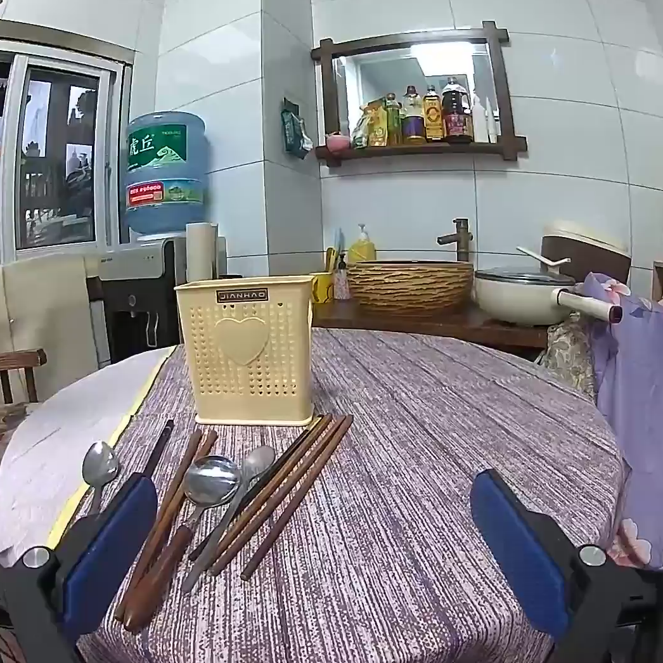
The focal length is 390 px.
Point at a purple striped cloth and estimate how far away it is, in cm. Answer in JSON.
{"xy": [379, 632], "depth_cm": 16.1}
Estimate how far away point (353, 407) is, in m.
0.456
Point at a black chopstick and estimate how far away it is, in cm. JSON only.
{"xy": [255, 489], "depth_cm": 29.1}
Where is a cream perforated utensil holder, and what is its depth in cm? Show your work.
Pixel: (245, 329)
Opposite edges: (186, 350), (309, 350)
Apparent size = 309 - 186 = 123 px
Physical size: about 13.2 cm
Depth = focal length * physical size / apparent size = 390 * 13.2 / 123 = 41.9 cm
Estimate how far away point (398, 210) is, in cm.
131.3
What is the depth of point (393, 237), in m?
1.347
